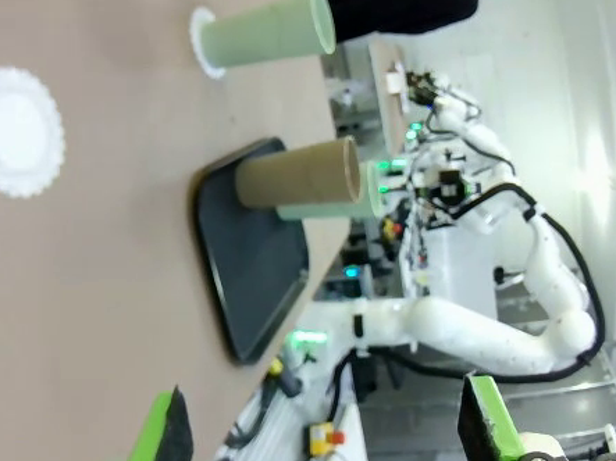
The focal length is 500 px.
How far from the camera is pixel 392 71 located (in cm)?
274.9

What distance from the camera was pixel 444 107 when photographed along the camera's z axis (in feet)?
8.26

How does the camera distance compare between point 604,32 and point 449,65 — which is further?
point 449,65

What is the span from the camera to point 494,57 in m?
5.04

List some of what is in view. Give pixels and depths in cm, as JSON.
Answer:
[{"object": "mint cup", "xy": [262, 28], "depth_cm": 59.3}, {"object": "brown cup", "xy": [296, 174], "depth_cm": 64.2}, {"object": "tray", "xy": [249, 274], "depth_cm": 70.0}]

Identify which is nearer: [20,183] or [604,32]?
[20,183]

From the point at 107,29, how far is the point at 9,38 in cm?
13.2

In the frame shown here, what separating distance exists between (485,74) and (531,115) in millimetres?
684

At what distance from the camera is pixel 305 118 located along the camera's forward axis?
1036 mm

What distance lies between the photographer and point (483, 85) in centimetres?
516.3

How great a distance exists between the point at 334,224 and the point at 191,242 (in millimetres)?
629

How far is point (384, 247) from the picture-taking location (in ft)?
8.96

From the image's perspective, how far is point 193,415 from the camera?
52.8 cm

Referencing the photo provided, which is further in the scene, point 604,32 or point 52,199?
point 604,32

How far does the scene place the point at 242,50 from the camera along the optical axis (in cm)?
61.6

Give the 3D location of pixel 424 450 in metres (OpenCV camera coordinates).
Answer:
(1.002, 1.859, 3.944)

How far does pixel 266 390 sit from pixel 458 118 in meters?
1.95

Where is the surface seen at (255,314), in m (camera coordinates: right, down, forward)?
(-0.073, 0.118, 0.701)
